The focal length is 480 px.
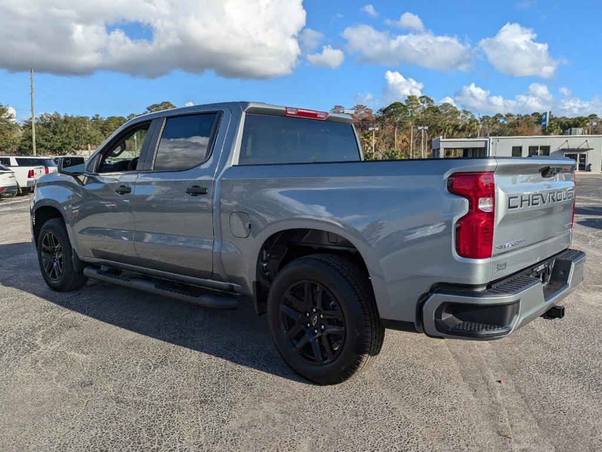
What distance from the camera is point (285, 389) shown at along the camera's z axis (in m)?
3.21

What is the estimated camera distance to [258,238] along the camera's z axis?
3.43 meters

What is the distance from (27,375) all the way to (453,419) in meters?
2.95

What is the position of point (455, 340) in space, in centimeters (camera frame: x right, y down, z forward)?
(132, 98, 410)

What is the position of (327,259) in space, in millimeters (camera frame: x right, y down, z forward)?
(172, 223, 3152)

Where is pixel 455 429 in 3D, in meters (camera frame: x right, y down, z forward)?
(0.87, 1.15, 2.71)

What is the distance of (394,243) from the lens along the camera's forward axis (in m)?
2.75

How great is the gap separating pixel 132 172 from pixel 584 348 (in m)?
4.13

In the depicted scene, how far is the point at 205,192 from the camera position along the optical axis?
12.2 feet

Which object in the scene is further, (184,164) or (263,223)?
(184,164)

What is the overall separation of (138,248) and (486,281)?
307 centimetres

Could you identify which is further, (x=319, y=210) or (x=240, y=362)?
(x=240, y=362)

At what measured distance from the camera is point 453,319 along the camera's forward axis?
265 cm

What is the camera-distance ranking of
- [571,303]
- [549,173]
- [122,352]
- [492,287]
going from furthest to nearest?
[571,303] > [122,352] > [549,173] > [492,287]

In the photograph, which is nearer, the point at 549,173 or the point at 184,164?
the point at 549,173

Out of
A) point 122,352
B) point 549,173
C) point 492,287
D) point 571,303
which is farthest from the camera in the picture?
point 571,303

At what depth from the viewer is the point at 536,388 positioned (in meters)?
3.16

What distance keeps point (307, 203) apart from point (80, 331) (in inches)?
102

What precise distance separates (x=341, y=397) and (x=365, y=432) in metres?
0.42

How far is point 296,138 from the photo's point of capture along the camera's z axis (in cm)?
430

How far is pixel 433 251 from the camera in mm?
2617

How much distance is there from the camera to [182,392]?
319 centimetres

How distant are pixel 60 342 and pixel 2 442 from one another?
1.48 metres
